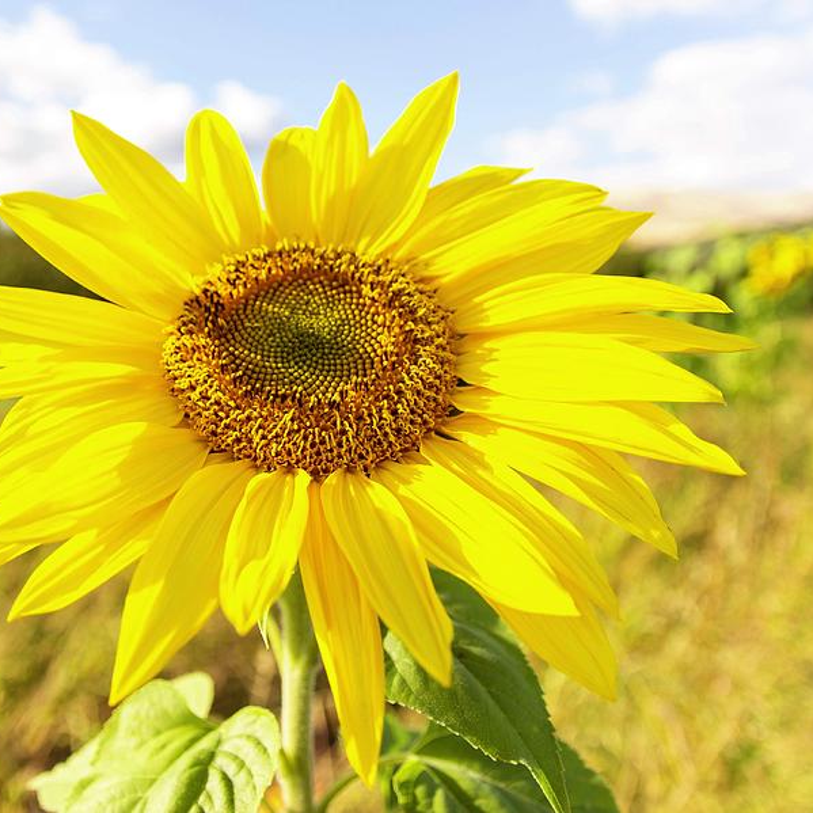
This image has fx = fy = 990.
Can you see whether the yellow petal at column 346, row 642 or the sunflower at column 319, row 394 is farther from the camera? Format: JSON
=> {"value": "sunflower"}
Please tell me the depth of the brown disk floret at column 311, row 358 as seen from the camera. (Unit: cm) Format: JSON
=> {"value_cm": 26.4}
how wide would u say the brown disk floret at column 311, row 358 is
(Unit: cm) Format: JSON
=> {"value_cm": 7.5}
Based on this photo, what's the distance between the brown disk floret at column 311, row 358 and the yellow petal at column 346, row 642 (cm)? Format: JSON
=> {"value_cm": 8.6}
